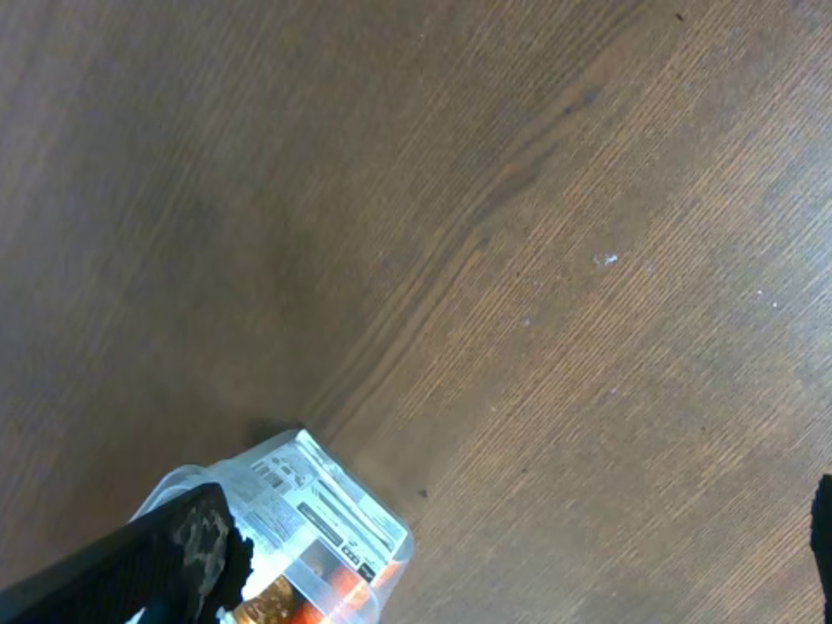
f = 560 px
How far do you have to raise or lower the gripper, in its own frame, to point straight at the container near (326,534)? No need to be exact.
Move the gripper 0.16 metres down.
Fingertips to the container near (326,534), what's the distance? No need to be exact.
That's about 0.24 metres.
